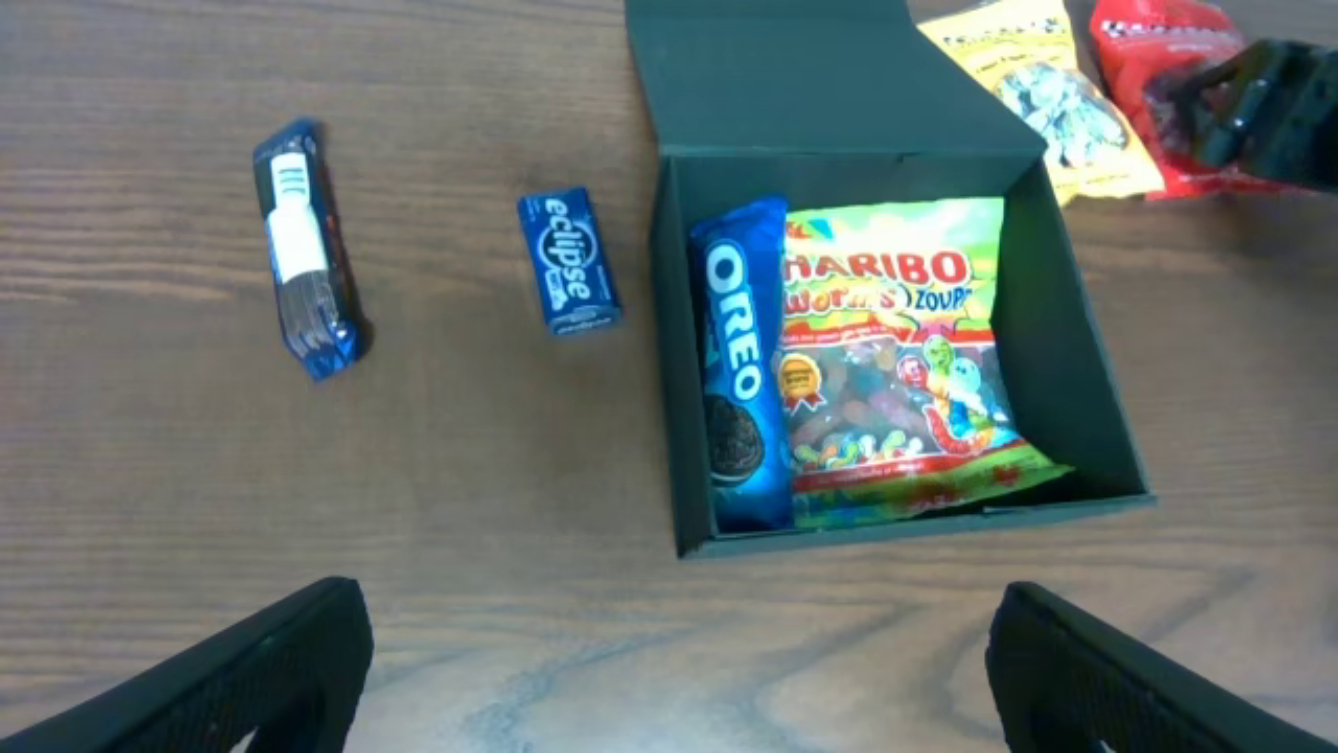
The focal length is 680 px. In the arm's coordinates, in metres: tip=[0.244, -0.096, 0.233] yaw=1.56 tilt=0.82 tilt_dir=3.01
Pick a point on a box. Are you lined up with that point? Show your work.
Box: pixel (810, 103)
Spot straight below the gripper: (602, 627)
Gap right in the picture ≈ 0.096 m
Gap up in the picture ≈ 0.266 m
Picture right, in the arm's axes = (cos(yaw), sin(yaw)) = (cos(1.56), sin(1.56)) = (0.011, 1.000)
Picture up, in the arm's axes = (-sin(yaw), cos(yaw)) = (-1.000, 0.011)
Move = gap right · picture right + gap up · picture up = 0.096 · (0.011, 1.000) + 0.266 · (-1.000, 0.011) = (-0.265, 0.099) m
New position = tip + move = (0.244, -0.096) + (-0.265, 0.099) = (-0.021, 0.003) m
Distance to move = √((-0.265)² + 0.099²) = 0.283 m
Lined up (within 0.02 m)? 0.283 ≥ 0.02, so no
